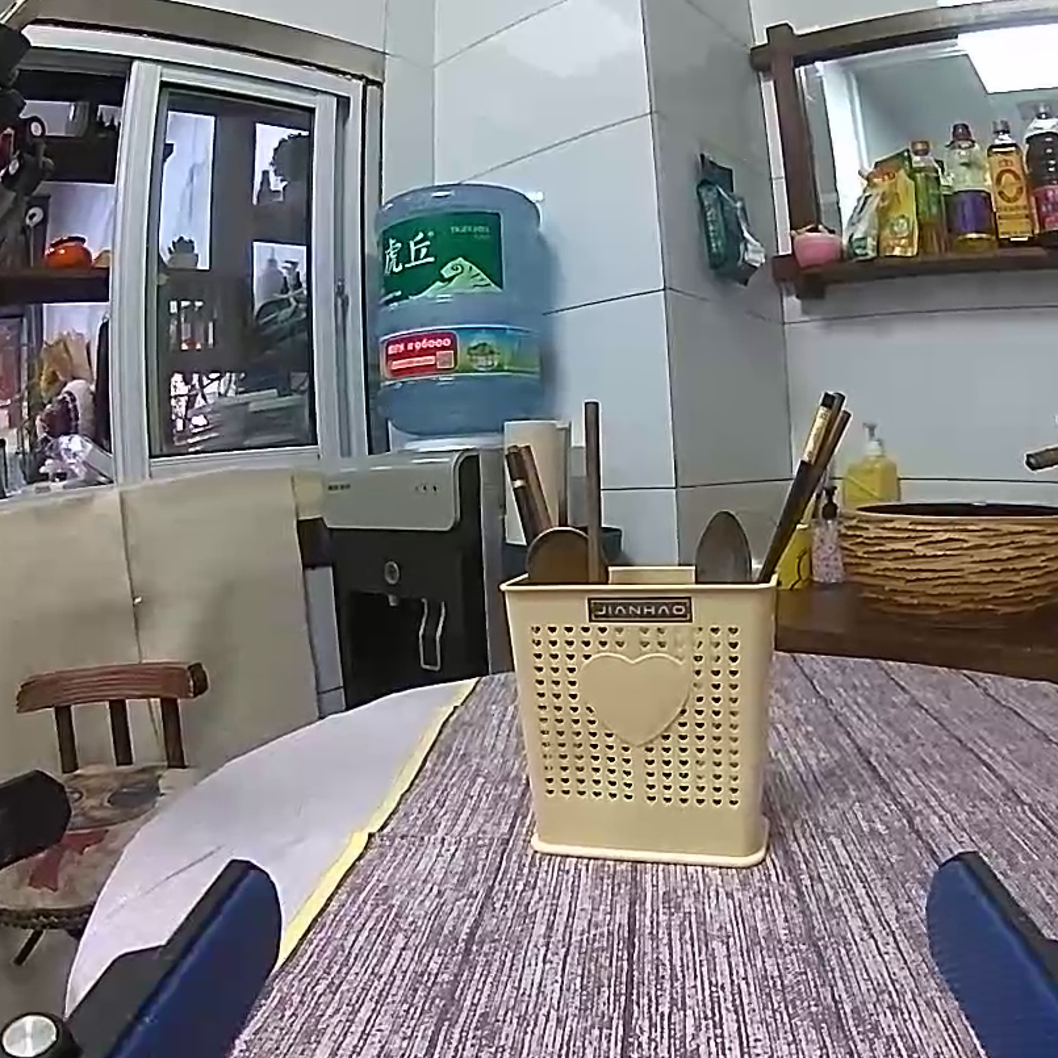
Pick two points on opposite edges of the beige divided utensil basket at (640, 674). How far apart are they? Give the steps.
Real size ≈ 13.0 cm
Edge pixels: (520, 709), (766, 718)
Apparent size = √((766 - 520)² + (718 - 709)²) = 246 px
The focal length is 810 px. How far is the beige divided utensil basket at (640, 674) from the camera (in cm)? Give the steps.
Depth = focal length · real size / apparent size = 810 · 13.0 / 246 = 42.8 cm
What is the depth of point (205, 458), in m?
1.137
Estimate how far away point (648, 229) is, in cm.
110.2
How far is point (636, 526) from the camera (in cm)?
122.4
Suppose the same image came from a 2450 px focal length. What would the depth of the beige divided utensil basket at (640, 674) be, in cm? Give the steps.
Depth = focal length · real size / apparent size = 2450 · 13.0 / 246 = 129.5 cm
